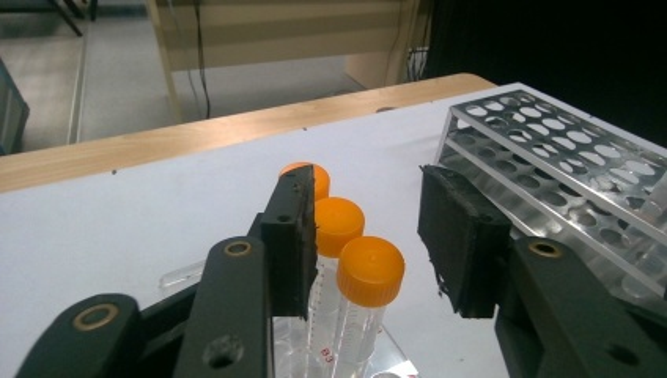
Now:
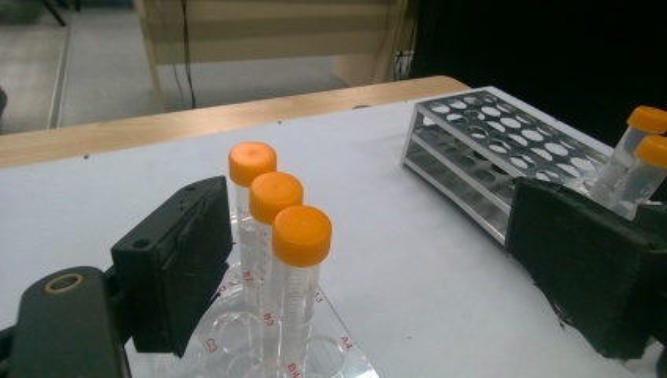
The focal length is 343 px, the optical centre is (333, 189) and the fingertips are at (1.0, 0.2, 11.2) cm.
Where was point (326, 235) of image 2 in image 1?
[398, 272]
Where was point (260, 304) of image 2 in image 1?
[313, 337]
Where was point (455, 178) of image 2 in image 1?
[489, 181]
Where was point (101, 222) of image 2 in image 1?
[133, 241]
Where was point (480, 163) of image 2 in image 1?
[522, 167]
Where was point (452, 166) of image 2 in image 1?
[491, 171]
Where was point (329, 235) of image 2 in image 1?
[401, 271]
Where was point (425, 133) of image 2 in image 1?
[459, 136]
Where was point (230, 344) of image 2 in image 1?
out of view
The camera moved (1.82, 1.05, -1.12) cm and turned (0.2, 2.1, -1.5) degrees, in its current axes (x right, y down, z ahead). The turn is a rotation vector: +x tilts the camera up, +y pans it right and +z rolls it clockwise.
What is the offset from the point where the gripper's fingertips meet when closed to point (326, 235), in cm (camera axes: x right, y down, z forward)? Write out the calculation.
In image 1: (398, 272)
Lens distortion: small
Corrected for the turn = (398, 272) rotated by (-0.2, -2.1, 1.5) degrees = (383, 274)
Shift in x = 383 - 326 = 57 px
Pixels from centre = 383 - 333 = 50 px
Depth = (focal length * move right - pixels from centre * move ahead) / shift = (343 * 1.82 - 50 * (-1.12)) / 57 = (624.26 - (-56)) / 57 = 680.26 / 57 = 11.9 cm
Right of the camera = (x - centre x) * depth / focal length = (326 - 333) * 11.9 / 343 = -0.2 cm
Down from the camera = (y - centre y) * depth / focal length = (235 - 189) * 11.9 / 343 = 1.6 cm
From the fingertips = (right, down, depth) - fingertips = (-0.2, 1.6, 11.9) - (1.0, 0.2, 11.2) = (-1.2, 1.4, 0.7) cm
Between the fingers? maybe
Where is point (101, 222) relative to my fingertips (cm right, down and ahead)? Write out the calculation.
In image 1: (133, 241)
Lens distortion: small
Corrected for the turn = (133, 241) rotated by (-0.2, -2.1, 1.5) degrees = (114, 238)
Shift in y = 238 - 222 = 16 px
Pixels from centre = 238 - 189 = 49 px
Depth = (focal length * move down - pixels from centre * move ahead) / shift = (343 * 1.05 - 49 * (-1.12)) / 16 = (360.15 - (-54.88)) / 16 = 415.03 / 16 = 25.9 cm
Right of the camera: about -17.7 cm
Down from the camera: about 2.6 cm
From the fingertips = (right, down, depth) - fingertips = (-17.7, 2.6, 25.9) - (1.0, 0.2, 11.2) = (-18.7, 2.4, 14.7) cm
Between the fingers? no
